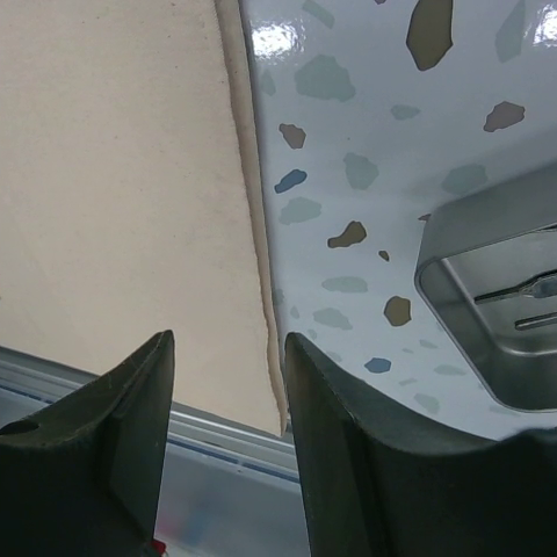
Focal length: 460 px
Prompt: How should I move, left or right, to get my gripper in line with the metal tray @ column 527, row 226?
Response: right

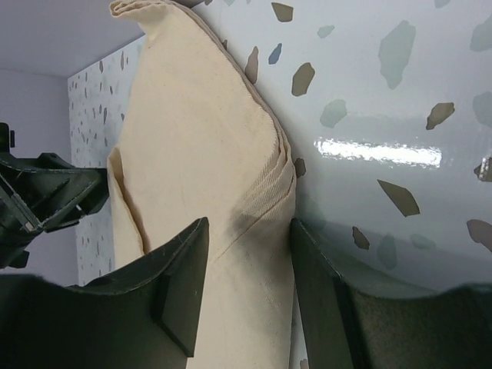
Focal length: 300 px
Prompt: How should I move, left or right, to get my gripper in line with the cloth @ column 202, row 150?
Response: left

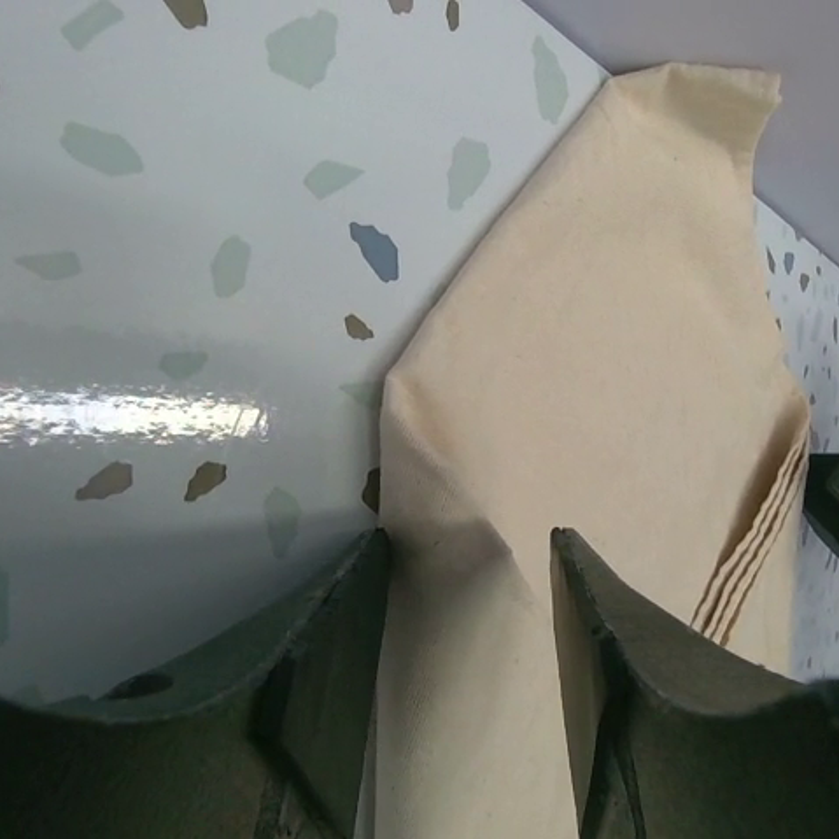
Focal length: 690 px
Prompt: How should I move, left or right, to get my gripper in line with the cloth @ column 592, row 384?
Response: right

